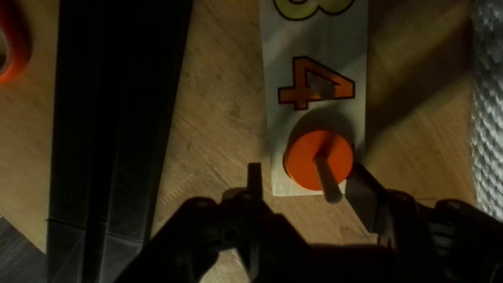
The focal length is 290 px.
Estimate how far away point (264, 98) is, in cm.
16.9
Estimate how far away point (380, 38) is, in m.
0.154
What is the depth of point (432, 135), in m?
0.168
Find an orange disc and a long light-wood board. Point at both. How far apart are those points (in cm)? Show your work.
Orange disc: pixel (320, 142), depth ~ 15.8 cm
Long light-wood board: pixel (313, 28), depth ~ 15.1 cm
Offset in the image plane ~ 6.0 cm
Depth offset = 15.8 - 15.1 = 0.7 cm
Straight-line distance = sqrt(offset in the image plane**2 + depth offset**2) = sqrt(6.0**2 + 0.7**2) = 6.0 cm
